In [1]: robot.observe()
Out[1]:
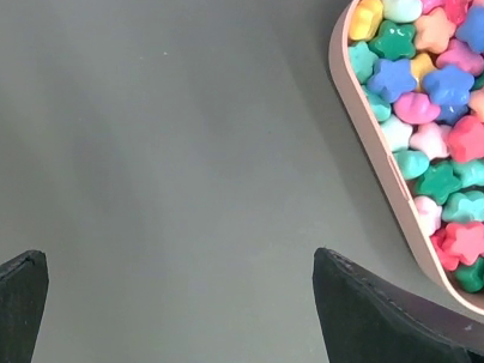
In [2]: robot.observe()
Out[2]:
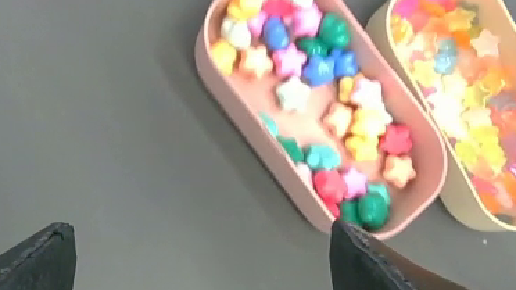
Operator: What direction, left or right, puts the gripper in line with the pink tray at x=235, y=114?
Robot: Right.
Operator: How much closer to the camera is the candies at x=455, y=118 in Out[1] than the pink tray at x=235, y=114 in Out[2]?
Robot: 11.0 cm.
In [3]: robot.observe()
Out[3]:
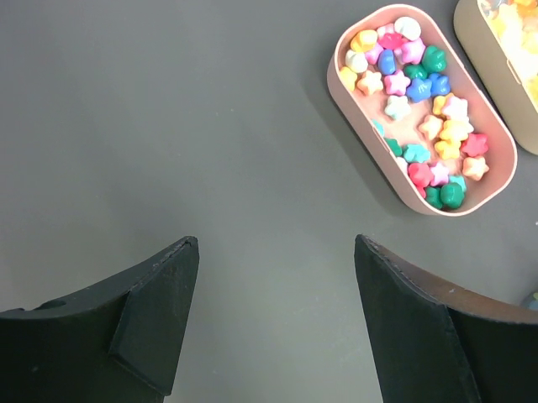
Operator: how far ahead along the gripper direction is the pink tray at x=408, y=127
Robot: Roughly 17.9 cm.
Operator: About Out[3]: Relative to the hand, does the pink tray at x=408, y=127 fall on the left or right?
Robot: Right.
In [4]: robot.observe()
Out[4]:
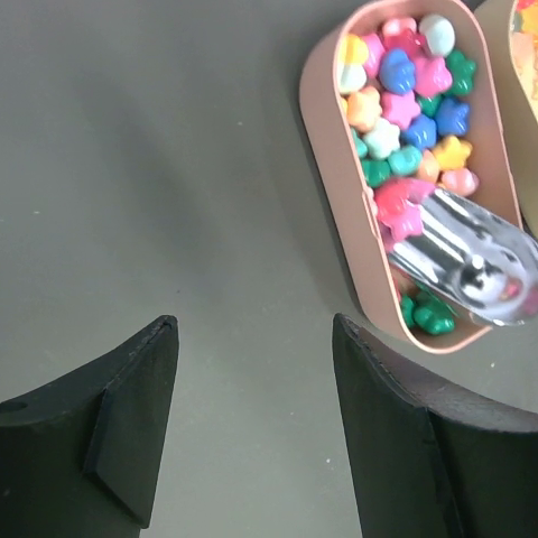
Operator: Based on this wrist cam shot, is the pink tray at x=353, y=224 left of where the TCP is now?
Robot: No.
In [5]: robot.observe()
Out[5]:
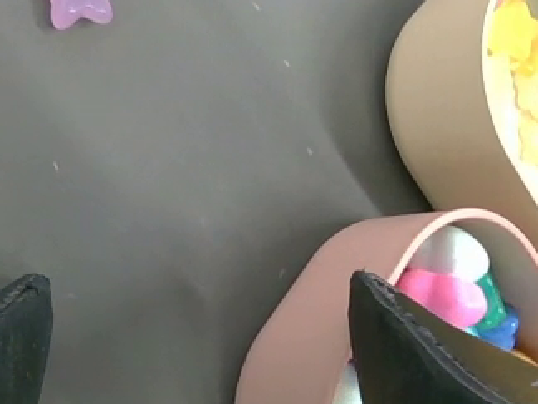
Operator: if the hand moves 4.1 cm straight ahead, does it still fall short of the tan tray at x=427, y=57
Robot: Yes.
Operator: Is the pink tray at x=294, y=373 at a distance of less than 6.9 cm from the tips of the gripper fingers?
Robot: Yes.
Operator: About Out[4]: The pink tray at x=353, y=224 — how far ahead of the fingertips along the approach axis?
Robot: Roughly 9.4 cm.
